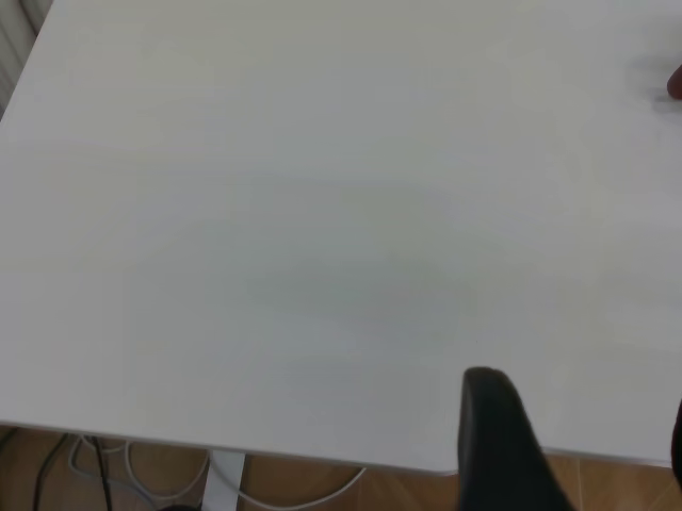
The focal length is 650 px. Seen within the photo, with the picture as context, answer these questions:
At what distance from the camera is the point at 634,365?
0.49 metres

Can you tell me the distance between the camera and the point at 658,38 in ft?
2.07

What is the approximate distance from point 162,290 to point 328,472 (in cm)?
78.9

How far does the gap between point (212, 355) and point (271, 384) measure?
1.95 inches

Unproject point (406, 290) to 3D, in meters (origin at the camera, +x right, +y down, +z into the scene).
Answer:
(0.046, 0.021, 0.511)

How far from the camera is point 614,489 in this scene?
1162 mm

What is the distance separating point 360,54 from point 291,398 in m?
0.33

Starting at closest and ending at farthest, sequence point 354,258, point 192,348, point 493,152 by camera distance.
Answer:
1. point 192,348
2. point 354,258
3. point 493,152

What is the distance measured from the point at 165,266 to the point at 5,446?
3.014 ft

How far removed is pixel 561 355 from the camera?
0.49 metres

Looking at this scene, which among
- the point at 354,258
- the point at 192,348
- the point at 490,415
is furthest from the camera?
the point at 354,258

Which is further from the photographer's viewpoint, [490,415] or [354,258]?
[354,258]

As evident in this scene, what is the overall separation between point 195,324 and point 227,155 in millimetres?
154

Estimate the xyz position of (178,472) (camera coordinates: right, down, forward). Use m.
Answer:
(-0.309, 0.382, 1.199)

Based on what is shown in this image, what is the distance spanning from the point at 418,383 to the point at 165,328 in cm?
19.3

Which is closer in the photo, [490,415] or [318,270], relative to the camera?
[490,415]

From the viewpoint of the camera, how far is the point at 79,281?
1.661 feet

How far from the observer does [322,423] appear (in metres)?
0.47

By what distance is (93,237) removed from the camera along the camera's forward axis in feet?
1.72

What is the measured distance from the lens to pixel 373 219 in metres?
0.54

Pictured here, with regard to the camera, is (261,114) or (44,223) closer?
(44,223)

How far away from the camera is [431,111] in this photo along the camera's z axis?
587 millimetres

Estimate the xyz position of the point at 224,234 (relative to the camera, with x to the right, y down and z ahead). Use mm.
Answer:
(-100, -23, 528)
